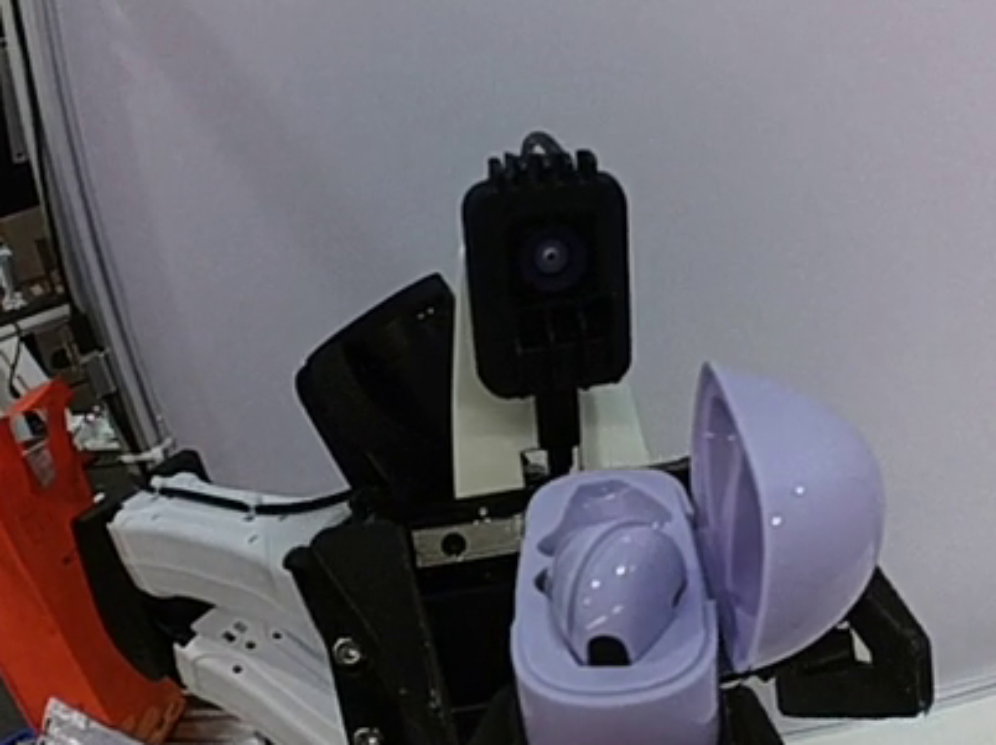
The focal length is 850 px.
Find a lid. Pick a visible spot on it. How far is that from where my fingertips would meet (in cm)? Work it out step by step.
Where the fingertips would meet: at (622, 725), depth ≈ 9.3 cm
Lid: at (789, 488), depth ≈ 8.3 cm
Forward = object depth − fingertip depth = 8.3 − 9.3 = -1.0 cm
Right of the fingertips ≈ 1.7 cm
Down from the fingertips ≈ -3.2 cm
Total distance = √(forward² + right² + down²) = √((-1.0)² + 1.7² + (-3.2)²) = 3.8 cm
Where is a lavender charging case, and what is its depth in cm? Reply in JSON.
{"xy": [655, 590], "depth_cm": 7.9}
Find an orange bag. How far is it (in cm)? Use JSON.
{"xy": [1, 508], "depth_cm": 53.2}
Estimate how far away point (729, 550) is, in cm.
8.4
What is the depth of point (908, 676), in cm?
13.5
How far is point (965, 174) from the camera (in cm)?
50.8
